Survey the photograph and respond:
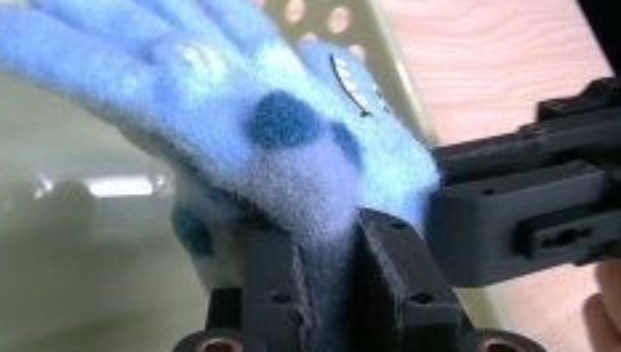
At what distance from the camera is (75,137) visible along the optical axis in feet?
0.654

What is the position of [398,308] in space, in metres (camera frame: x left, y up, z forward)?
(-0.011, -0.017, 0.073)

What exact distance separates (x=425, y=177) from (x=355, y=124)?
0.020m

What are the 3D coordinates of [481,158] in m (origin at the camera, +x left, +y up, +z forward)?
(-0.044, 0.004, 0.154)

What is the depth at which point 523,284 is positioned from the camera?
354 millimetres

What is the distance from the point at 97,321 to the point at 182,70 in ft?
0.385

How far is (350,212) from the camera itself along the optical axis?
100 mm

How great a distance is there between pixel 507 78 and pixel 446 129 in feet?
0.391

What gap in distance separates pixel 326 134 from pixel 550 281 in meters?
0.320

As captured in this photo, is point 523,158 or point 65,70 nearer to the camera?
point 65,70

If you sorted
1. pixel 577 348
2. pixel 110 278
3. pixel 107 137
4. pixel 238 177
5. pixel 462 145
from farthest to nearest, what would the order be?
pixel 577 348 → pixel 107 137 → pixel 110 278 → pixel 462 145 → pixel 238 177

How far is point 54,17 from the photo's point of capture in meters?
0.094

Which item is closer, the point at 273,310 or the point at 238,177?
the point at 273,310

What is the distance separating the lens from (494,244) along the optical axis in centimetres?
13.3

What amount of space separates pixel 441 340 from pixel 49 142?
0.163 meters

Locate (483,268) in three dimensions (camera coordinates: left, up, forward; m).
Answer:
(-0.040, -0.021, 0.134)

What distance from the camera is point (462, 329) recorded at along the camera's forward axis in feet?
0.245

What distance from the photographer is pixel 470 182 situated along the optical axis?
139 mm

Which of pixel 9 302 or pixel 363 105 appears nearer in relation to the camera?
pixel 363 105

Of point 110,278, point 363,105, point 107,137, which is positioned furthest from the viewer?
point 107,137

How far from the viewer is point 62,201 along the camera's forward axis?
187 millimetres

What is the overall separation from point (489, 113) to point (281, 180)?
345 millimetres

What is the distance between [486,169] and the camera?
0.156 meters
